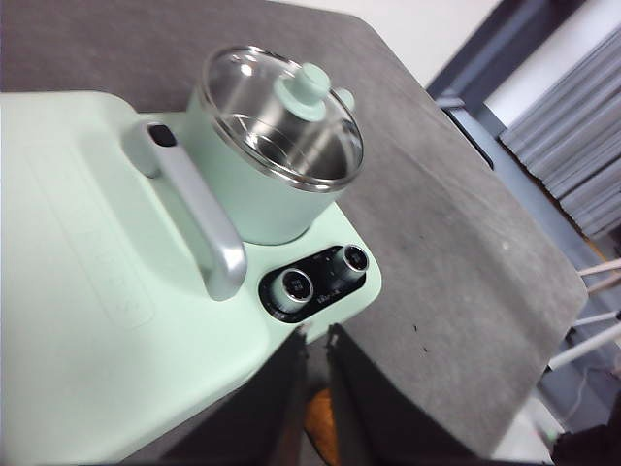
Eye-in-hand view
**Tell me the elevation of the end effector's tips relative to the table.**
25.2 cm

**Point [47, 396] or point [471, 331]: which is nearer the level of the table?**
point [471, 331]

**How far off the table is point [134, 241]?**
9.1 cm

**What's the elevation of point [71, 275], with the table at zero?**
8.9 cm

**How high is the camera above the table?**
34.8 cm

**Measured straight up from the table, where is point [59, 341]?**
8.8 cm

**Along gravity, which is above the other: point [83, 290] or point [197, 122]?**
point [197, 122]

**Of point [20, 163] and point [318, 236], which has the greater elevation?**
point [20, 163]

